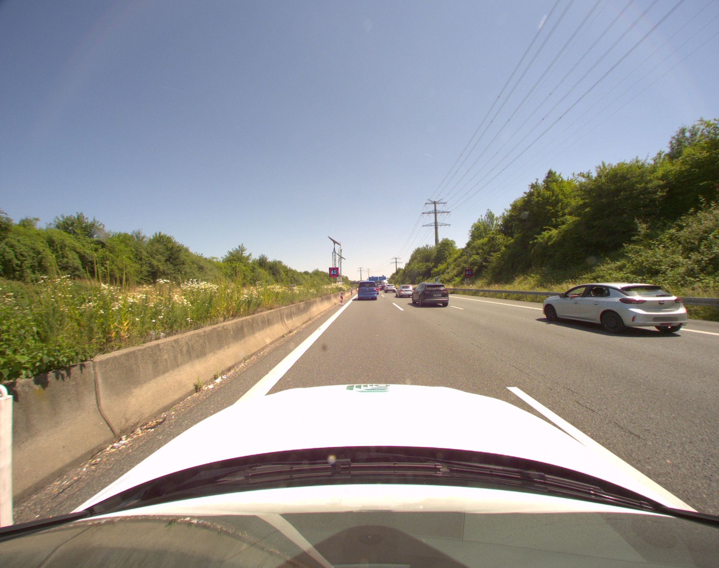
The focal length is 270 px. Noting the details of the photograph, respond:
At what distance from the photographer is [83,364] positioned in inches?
102

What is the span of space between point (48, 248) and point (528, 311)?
38.1m

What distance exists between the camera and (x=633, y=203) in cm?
2093

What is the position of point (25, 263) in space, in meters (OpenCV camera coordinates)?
(-26.10, -1.42, 20.71)

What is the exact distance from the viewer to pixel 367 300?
25808 millimetres

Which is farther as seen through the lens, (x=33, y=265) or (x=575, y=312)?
(x=33, y=265)

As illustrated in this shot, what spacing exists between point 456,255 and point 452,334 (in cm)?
5985

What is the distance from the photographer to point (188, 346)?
4049mm

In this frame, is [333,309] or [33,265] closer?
[333,309]

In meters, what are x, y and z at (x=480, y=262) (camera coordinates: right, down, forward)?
(18.74, -3.13, 43.47)

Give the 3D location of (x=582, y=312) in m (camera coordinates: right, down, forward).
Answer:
(7.09, 0.98, 8.75)

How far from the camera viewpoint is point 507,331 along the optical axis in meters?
8.18

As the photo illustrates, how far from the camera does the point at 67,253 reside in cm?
2508

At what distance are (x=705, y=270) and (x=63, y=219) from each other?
51.3m

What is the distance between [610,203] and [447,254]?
2157 inches

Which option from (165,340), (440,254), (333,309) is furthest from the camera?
(440,254)

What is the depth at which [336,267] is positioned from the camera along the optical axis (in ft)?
105

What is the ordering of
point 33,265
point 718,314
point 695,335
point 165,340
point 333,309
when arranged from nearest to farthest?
point 165,340
point 695,335
point 718,314
point 333,309
point 33,265

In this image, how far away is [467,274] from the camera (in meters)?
38.4

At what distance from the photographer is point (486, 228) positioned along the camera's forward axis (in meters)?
53.8

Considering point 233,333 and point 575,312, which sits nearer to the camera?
point 233,333

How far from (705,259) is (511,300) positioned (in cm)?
1066

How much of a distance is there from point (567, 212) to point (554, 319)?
26125 millimetres
